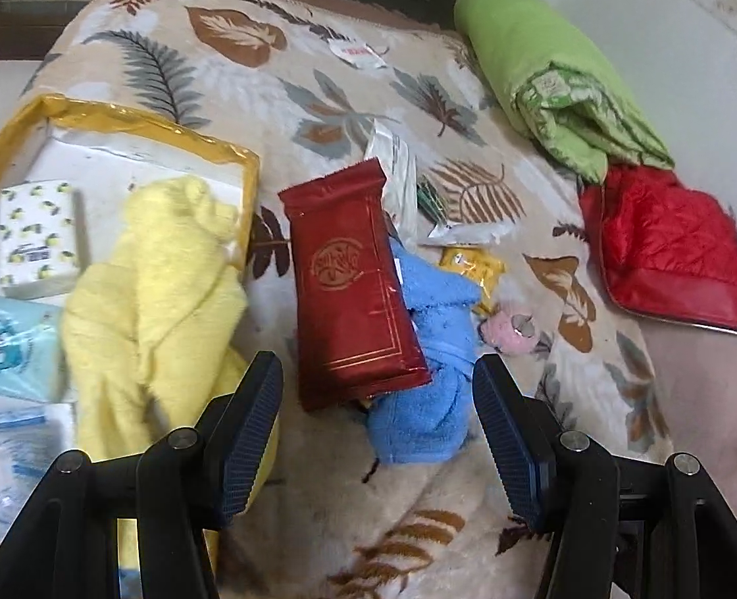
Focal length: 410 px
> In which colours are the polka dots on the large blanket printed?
The large blanket is printed with brown and grey leaves rather than polka dots.
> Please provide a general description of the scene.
Two black gripper jaws reach over a cream blanket with a leaf pattern, on which a dark red packet rests partly over a bundled blue cloth. To the left, a yellow towel and several small packages lie in or by a shallow box with a golden-yellow rim. A rolled green quilt and a red quilted item are at the upper right.
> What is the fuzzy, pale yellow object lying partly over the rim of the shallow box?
It is a yellow towel that has been bundled up.
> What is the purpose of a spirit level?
A spirit level is used to check whether a surface is perfectly horizontal or vertical.
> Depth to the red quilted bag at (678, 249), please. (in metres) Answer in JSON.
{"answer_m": 0.408}
